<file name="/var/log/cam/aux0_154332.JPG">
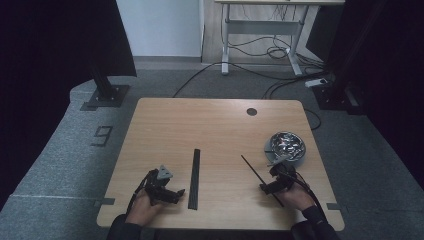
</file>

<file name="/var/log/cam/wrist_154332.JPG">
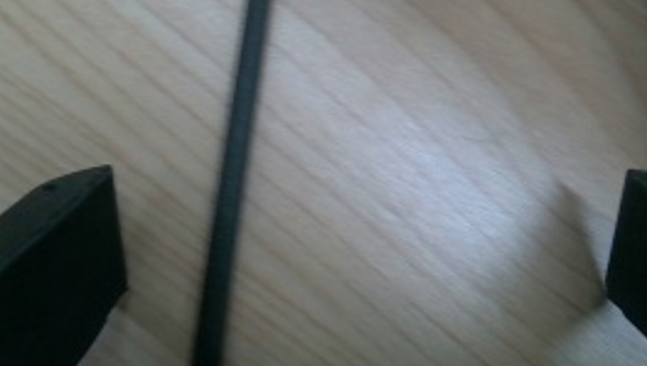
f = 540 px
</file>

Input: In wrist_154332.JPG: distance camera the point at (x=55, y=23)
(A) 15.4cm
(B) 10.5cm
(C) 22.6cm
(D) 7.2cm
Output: B
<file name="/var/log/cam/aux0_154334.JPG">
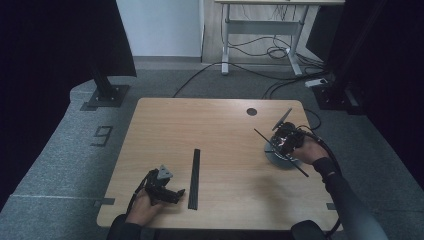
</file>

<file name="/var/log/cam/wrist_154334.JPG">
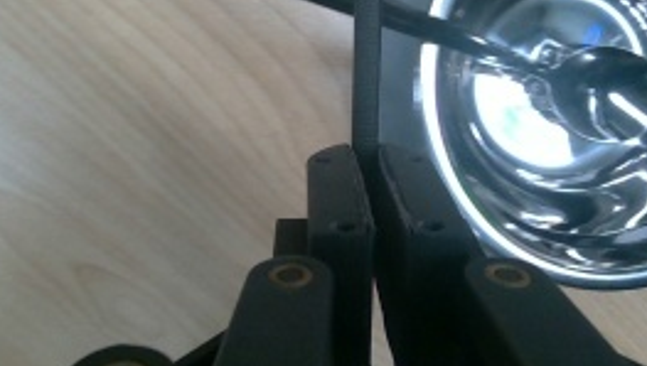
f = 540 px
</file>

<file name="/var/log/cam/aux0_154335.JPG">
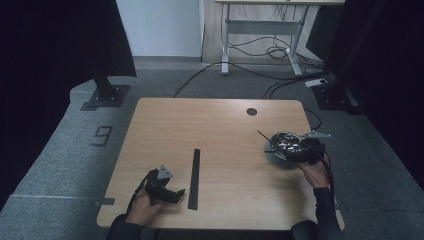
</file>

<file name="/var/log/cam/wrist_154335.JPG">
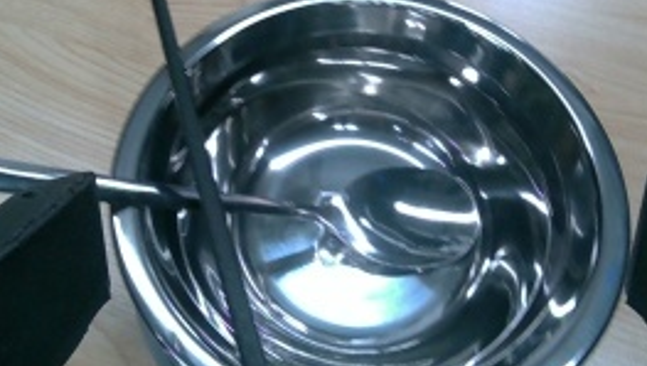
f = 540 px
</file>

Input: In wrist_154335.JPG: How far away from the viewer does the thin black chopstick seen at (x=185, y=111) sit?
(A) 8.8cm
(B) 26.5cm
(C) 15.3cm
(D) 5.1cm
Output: C
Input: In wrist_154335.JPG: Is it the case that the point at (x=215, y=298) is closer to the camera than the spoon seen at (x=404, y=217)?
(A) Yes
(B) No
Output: A
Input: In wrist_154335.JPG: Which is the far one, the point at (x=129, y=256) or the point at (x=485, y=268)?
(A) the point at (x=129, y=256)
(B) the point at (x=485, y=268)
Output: B
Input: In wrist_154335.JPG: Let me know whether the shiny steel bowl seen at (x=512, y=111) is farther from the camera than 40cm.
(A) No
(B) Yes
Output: A
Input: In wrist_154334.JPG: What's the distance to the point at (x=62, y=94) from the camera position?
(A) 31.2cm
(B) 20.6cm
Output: B
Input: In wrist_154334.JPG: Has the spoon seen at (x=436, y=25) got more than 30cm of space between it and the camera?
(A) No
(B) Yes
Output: A
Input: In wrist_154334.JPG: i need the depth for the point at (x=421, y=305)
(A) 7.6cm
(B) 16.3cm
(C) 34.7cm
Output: A
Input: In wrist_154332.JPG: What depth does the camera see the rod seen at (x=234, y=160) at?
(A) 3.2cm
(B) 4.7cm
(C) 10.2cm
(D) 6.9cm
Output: C
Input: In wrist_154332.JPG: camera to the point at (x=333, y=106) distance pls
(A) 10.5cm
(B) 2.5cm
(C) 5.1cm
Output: A
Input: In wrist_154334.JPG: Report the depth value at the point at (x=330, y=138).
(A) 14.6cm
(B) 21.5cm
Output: B
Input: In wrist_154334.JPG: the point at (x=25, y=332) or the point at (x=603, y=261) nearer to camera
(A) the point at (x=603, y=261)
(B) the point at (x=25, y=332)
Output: A
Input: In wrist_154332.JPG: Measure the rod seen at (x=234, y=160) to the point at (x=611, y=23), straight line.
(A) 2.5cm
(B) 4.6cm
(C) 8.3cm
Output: C
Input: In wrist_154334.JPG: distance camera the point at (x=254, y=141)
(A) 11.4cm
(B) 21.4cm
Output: B
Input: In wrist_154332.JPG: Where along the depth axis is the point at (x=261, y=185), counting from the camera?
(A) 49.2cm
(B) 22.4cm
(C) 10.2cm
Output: C
